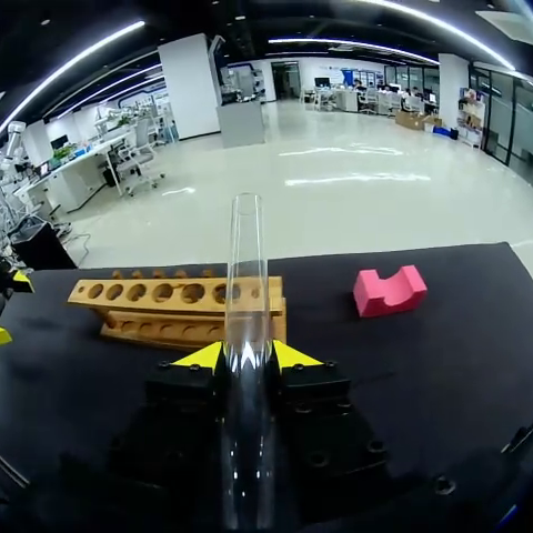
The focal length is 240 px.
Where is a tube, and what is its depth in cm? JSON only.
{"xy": [248, 424], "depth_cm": 7.8}
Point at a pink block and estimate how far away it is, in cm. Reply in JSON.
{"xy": [398, 293], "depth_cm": 23.3}
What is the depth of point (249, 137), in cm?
331.5
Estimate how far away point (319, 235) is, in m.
1.641
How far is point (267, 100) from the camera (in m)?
5.228
